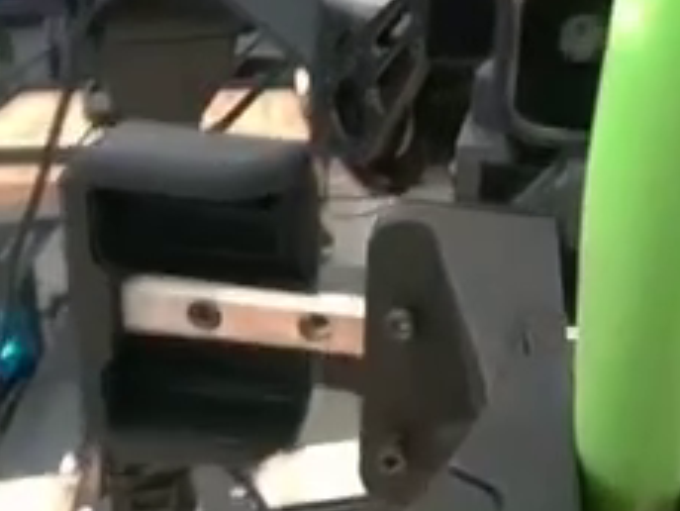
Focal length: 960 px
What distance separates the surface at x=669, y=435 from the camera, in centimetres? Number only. 7.3
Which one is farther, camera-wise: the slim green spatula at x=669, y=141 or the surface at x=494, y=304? surface at x=494, y=304
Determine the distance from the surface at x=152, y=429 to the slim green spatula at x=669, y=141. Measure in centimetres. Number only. 14.7
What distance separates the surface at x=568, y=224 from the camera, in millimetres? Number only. 161
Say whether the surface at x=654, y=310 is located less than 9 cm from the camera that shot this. Yes
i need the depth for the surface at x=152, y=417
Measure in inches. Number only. 7.7
